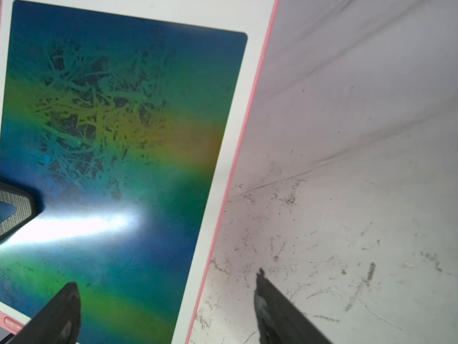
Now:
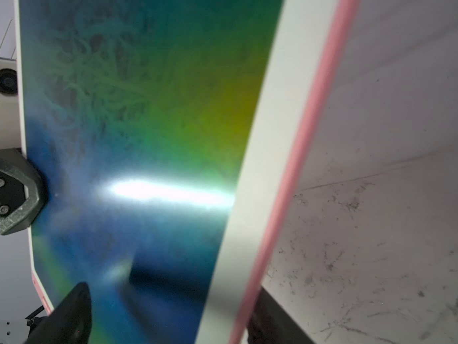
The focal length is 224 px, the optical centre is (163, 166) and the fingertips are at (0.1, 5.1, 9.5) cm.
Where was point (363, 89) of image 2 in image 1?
[292, 98]
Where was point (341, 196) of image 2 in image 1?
[281, 193]
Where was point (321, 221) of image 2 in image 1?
[267, 217]
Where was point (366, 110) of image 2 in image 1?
[295, 117]
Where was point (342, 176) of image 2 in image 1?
[281, 175]
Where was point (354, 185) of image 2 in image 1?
[290, 182]
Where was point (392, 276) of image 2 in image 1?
[323, 260]
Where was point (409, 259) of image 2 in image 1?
[333, 243]
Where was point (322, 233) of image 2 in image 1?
[268, 228]
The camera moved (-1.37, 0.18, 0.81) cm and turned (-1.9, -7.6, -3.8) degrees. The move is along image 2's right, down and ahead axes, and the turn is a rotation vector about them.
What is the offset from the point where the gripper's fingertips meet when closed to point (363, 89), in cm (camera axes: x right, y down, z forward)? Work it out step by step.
Same point in image 1: (292, 98)
Lens distortion: small
With the camera's turn undone = (292, 98) rotated by (1.9, 7.6, 3.8) degrees = (342, 94)
Shift in x = 342 - 363 = -21 px
Pixels from centre = 342 - 163 = 179 px
Depth = (focal length × move right - pixels from centre × move ahead) / shift = (224 × (-1.37) - 179 × 0.81) / (-21) = (-306.88 - 144.99) / (-21) = -451.87 / (-21) = 21.5 cm
Right of the camera ≈ 19.3 cm
Down from the camera ≈ -6.9 cm
From the fingertips = (right, down, depth) - fingertips = (19.3, -6.9, 21.5) - (0.1, 5.1, 9.5) = (19.2, -12.0, 12.0) cm
Between the fingers? no
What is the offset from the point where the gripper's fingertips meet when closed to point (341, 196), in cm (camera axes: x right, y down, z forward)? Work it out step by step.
Same point in image 1: (281, 193)
Lens distortion: small
With the camera's turn undone = (281, 193) rotated by (1.9, 7.6, 3.8) degrees = (319, 197)
Shift in x = 319 - 341 = -22 px
Pixels from centre = 319 - 163 = 156 px
Depth = (focal length × move right - pixels from centre × move ahead) / shift = (224 × (-1.37) - 156 × 0.81) / (-22) = (-306.88 - 126.36) / (-22) = -433.24 / (-22) = 19.7 cm
Right of the camera = (x - centre x) × depth / focal length = (341 - 163) × 19.7 / 224 = 15.7 cm
Down from the camera = (y - centre y) × depth / focal length = (196 - 166) × 19.7 / 224 = 2.6 cm
From the fingertips = (right, down, depth) - fingertips = (15.7, 2.6, 19.7) - (0.1, 5.1, 9.5) = (15.6, -2.5, 10.2) cm
Between the fingers? no
